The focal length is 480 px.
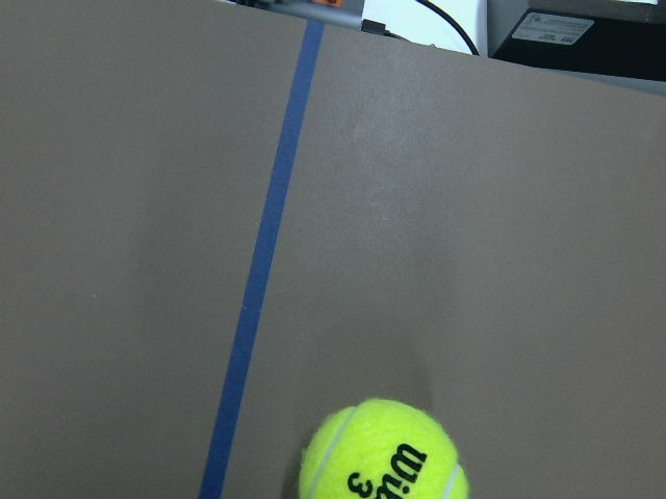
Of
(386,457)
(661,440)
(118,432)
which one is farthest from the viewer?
(661,440)

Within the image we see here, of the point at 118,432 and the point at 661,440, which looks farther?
the point at 661,440

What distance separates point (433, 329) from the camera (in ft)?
0.818

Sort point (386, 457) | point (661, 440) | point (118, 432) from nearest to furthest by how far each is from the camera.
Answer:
point (386, 457)
point (118, 432)
point (661, 440)

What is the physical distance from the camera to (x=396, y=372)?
0.798 feet

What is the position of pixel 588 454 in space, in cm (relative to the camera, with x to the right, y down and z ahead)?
(13.0, 10.6, 24.4)

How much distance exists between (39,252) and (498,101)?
0.260m

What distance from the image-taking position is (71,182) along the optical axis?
0.806 ft

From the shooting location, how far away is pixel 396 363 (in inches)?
9.62

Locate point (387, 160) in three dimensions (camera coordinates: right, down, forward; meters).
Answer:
(0.030, -0.048, 0.264)

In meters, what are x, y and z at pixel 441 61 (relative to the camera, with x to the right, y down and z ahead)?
(0.063, -0.108, 0.278)

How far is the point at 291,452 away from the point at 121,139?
0.597 feet

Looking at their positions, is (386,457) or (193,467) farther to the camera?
(193,467)

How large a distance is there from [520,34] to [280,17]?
0.192 meters

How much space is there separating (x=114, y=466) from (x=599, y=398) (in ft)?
0.801

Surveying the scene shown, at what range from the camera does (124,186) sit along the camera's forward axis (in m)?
0.248

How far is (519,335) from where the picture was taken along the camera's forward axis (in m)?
0.253

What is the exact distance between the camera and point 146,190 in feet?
0.816

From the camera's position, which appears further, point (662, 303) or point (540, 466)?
point (662, 303)

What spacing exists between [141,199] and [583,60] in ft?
1.124

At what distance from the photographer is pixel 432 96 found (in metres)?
0.274

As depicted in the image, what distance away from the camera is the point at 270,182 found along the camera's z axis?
25.6 centimetres

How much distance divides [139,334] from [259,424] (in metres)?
0.074
